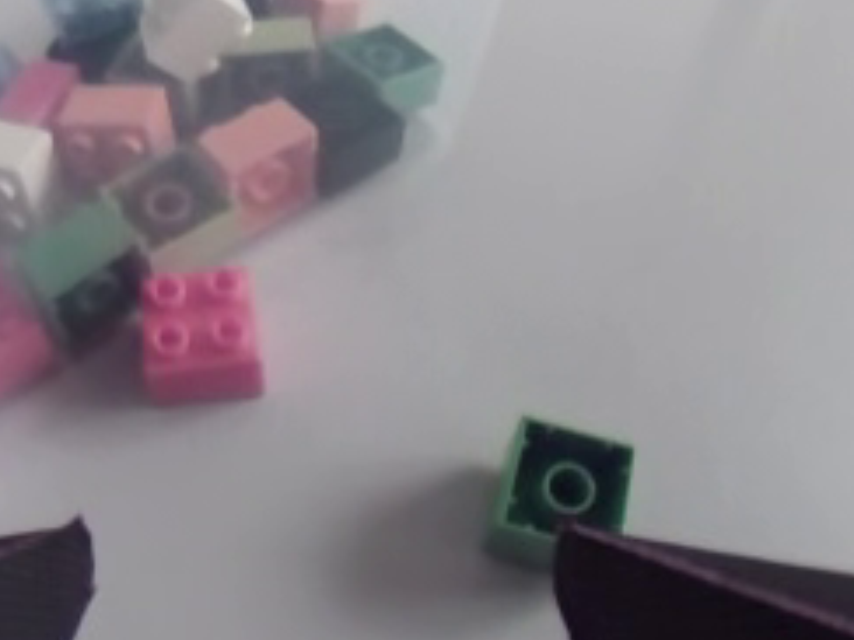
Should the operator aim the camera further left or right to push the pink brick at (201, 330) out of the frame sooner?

right

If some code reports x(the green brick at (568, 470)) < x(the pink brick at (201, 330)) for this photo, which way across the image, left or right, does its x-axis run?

left

